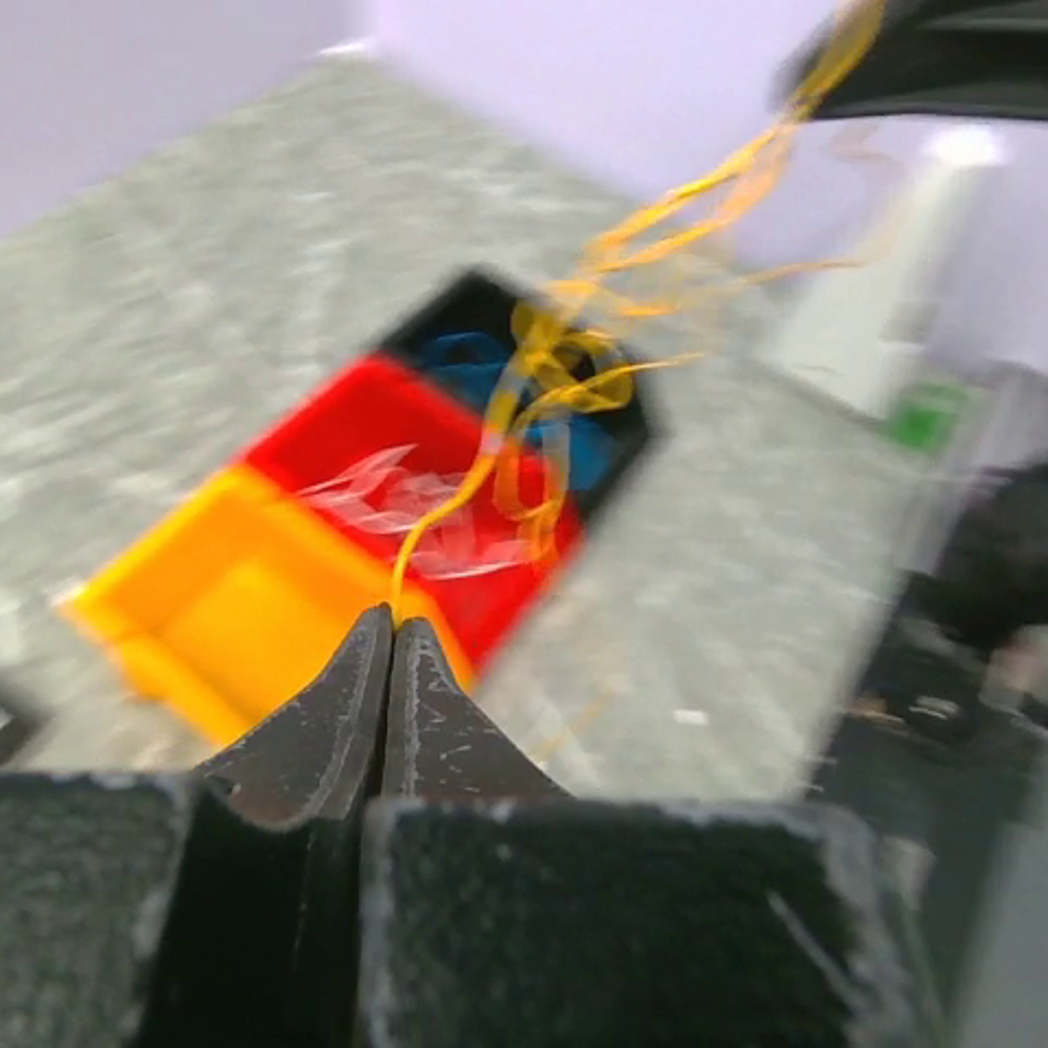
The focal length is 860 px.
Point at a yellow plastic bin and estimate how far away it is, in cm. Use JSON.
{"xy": [230, 602], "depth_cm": 52.4}
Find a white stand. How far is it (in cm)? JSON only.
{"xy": [847, 340], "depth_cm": 64.9}
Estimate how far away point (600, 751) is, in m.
0.504
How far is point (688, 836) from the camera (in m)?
0.033
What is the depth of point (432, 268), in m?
0.715
